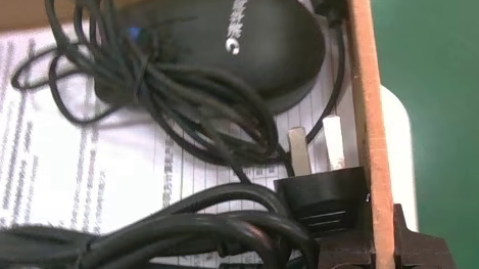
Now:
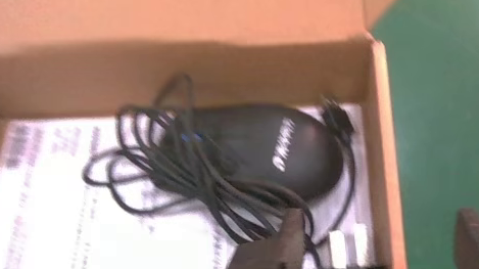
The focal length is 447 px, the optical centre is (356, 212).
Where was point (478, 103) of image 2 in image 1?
out of view
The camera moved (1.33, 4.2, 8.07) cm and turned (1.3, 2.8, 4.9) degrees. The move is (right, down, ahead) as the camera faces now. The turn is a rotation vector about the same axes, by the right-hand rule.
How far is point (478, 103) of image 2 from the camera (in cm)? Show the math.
Match in image 1: out of view, so can't triangulate
Depth ≈ 125.3 cm
